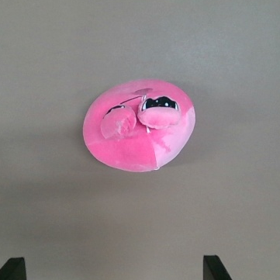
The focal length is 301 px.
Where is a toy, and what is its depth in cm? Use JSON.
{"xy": [139, 125], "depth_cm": 41.5}
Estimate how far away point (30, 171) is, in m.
0.601
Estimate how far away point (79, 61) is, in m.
0.553
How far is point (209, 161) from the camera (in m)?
0.587
